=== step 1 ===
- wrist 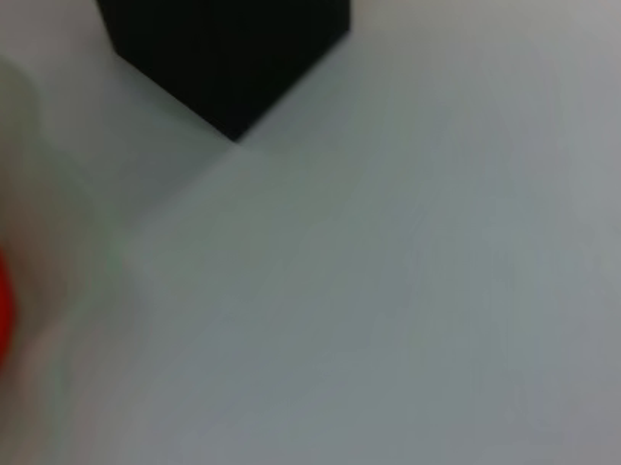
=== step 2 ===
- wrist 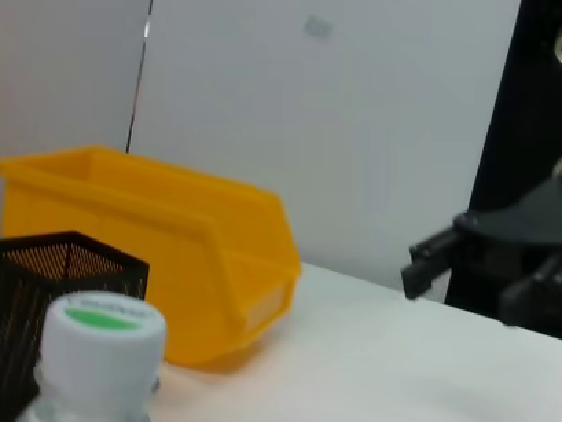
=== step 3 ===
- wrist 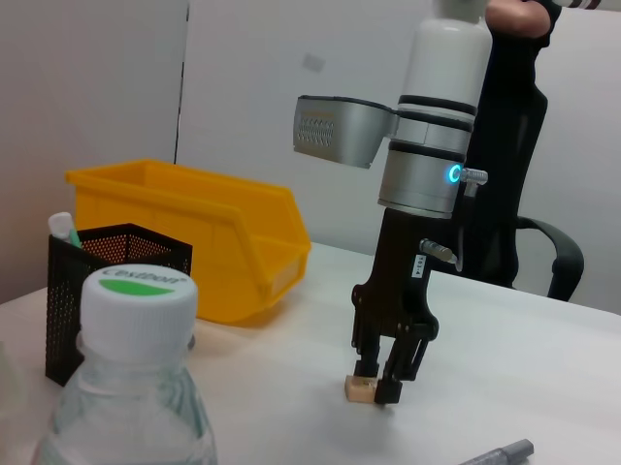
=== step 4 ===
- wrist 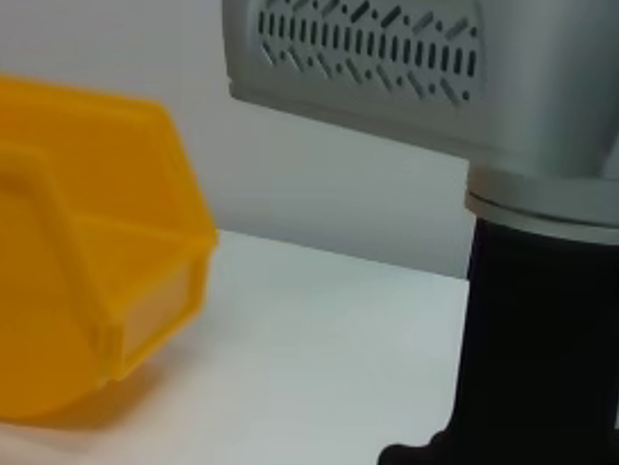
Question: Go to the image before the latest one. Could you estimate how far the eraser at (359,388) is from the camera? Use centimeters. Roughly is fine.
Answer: It's roughly 46 cm from the lens.

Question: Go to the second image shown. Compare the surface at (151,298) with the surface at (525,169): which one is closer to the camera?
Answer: The surface at (151,298).

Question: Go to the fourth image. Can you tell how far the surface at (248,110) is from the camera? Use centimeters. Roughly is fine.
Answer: Roughly 89 cm from the viewpoint.

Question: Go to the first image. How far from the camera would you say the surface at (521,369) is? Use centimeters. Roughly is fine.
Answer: Maybe 32 cm.

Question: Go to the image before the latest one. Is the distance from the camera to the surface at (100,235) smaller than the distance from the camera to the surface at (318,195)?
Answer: yes

